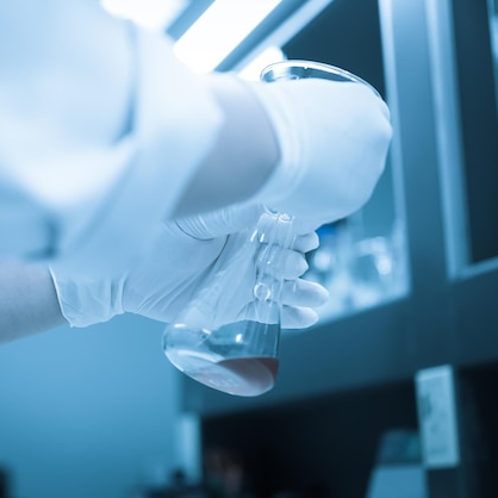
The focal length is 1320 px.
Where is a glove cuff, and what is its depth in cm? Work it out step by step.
Pixel: (285, 141)
Edges: (279, 82), (286, 197)
Apparent size = √((286 − 279)² + (197 − 82)²) = 115 px
Physical size ≈ 6.9 cm
Depth = focal length × physical size / apparent size = 1320 × 6.9 / 115 = 79.2 cm
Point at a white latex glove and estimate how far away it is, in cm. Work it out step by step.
Pixel: (187, 273)
Edges: (58, 290), (306, 263)
Apparent size = √((306 − 58)² + (290 − 263)²) = 249 px
Physical size ≈ 18.6 cm
Depth = focal length × physical size / apparent size = 1320 × 18.6 / 249 = 98.6 cm
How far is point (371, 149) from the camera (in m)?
0.825
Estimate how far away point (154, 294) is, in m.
1.020
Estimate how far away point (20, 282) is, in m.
1.003
